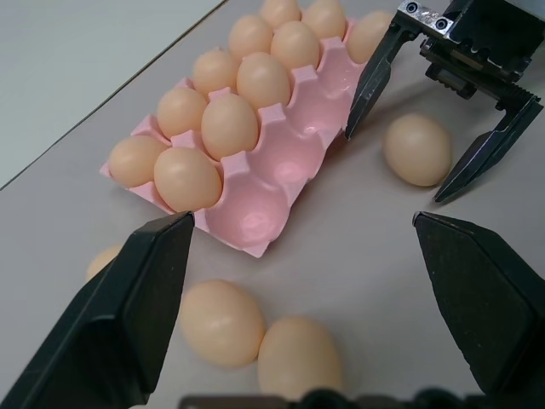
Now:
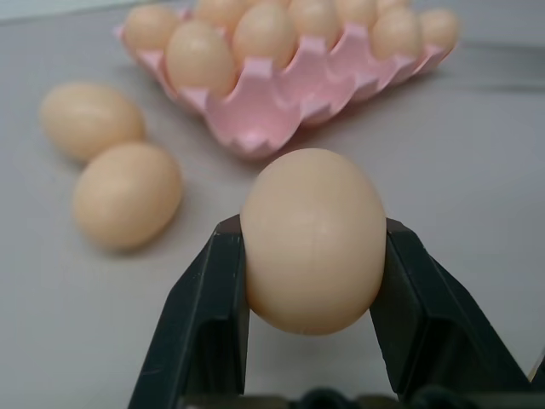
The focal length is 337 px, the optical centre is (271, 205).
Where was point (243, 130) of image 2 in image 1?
[244, 221]
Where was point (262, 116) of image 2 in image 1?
[255, 201]
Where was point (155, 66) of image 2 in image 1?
[151, 199]
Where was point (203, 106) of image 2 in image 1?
[206, 228]
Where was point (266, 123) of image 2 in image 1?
[261, 206]
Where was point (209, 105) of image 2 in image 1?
[209, 221]
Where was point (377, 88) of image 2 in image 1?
[343, 126]
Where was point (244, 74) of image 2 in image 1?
[227, 177]
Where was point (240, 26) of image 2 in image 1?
[204, 127]
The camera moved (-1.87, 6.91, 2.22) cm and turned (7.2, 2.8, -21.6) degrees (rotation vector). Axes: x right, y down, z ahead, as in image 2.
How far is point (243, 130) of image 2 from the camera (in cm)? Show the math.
In image 1: (244, 221)
Lens distortion: small
Corrected for the turn = (244, 221) rotated by (-7.2, -2.8, 21.6) degrees = (215, 249)
Shift in y = 249 - 130 = 119 px
Pixels from centre = 249 - 205 = 44 px
Depth = (focal length * move down - pixels from centre * move ahead) / shift = (337 * 6.91 - 44 * 2.22) / 119 = (2328.67 - 97.68) / 119 = 2230.99 / 119 = 18.7 cm
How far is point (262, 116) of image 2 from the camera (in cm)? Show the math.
In image 1: (255, 201)
Lens distortion: small
Corrected for the turn = (255, 201) rotated by (-7.2, -2.8, 21.6) degrees = (233, 234)
Shift in y = 234 - 116 = 118 px
Pixels from centre = 234 - 205 = 29 px
Depth = (focal length * move down - pixels from centre * move ahead) / shift = (337 * 6.91 - 29 * 2.22) / 118 = (2328.67 - 64.38) / 118 = 2264.29 / 118 = 19.2 cm
